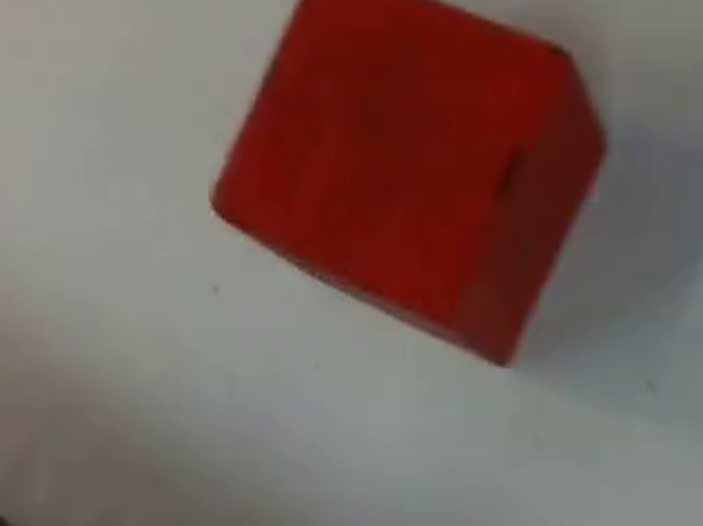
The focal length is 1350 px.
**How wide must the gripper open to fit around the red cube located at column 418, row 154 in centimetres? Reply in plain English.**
Best guess: 6.3 centimetres.

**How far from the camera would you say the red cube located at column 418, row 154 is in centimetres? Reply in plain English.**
It's 22.4 centimetres away.

